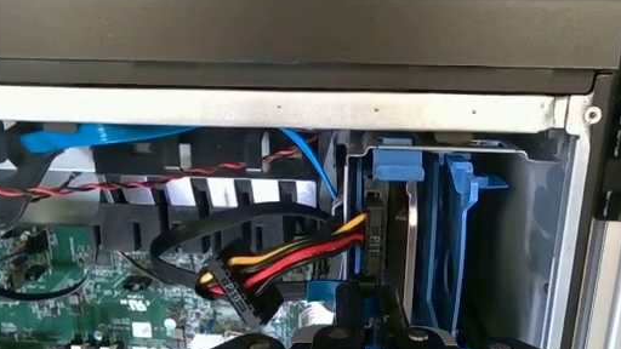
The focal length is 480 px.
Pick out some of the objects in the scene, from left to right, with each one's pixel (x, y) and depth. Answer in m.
- blue flat cable: [84, 135], 0.155 m
- blue flat cable: [306, 149], 0.202 m

